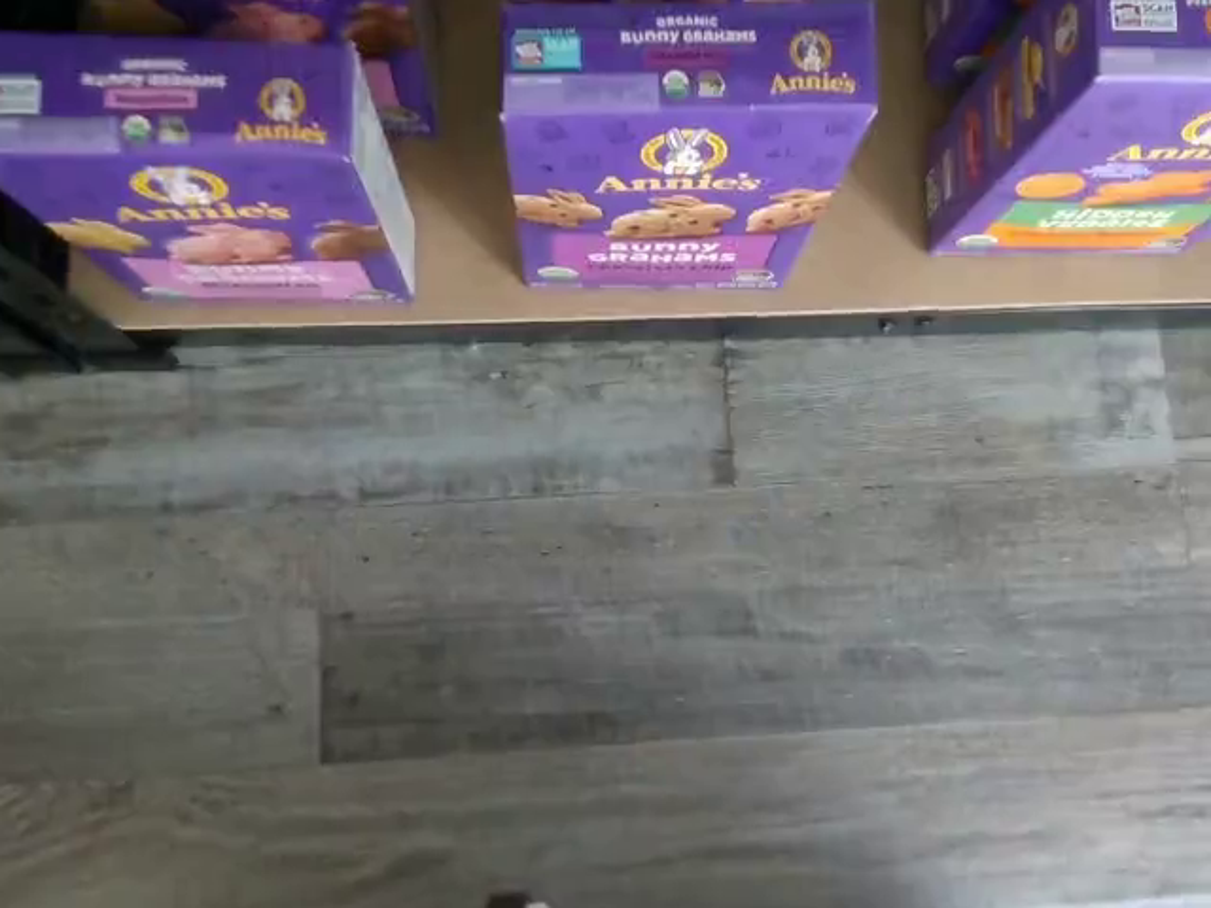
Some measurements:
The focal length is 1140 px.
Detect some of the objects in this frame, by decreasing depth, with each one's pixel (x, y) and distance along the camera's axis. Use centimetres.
purple cracker box: [1088, 129], 46.6 cm
purple cracker box: [672, 144], 44.0 cm
purple cracker box: [184, 169], 41.9 cm

